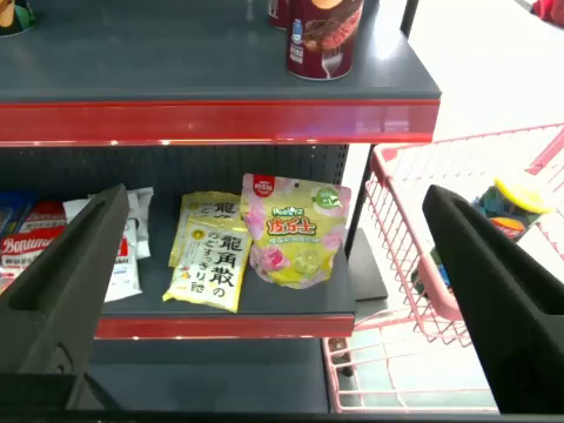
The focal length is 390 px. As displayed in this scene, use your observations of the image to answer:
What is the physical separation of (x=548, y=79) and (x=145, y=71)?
2.799 metres

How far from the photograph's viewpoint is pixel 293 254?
653 millimetres

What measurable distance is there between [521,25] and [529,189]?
3.088m

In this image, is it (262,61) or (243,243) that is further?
(243,243)

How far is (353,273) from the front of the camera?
1.324 meters

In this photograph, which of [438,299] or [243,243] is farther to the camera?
[243,243]

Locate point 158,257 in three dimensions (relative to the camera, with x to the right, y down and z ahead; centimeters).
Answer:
(-23.9, 8.9, 71.5)

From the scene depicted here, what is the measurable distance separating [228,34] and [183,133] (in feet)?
0.566

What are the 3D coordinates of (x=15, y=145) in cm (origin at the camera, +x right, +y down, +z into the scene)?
(-25.8, -6.4, 34.7)

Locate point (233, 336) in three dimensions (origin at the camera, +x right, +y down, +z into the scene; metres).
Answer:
(-0.088, 0.218, 0.666)

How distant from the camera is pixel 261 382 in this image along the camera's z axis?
954 mm

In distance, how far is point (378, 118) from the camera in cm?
37.1

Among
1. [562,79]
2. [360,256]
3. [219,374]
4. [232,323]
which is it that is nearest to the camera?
[232,323]

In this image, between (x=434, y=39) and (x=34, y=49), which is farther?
(x=434, y=39)

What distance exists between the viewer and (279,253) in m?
0.654

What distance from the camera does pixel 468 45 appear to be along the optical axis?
8.891ft

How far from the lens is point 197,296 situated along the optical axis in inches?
25.60

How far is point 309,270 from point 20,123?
48.1 cm

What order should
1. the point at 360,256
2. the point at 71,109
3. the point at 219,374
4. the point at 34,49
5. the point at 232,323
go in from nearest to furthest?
the point at 71,109, the point at 34,49, the point at 232,323, the point at 219,374, the point at 360,256

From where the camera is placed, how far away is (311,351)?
1013 mm

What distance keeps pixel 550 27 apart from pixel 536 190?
3.179m

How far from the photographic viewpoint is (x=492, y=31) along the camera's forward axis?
9.329 ft

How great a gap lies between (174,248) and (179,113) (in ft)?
1.381
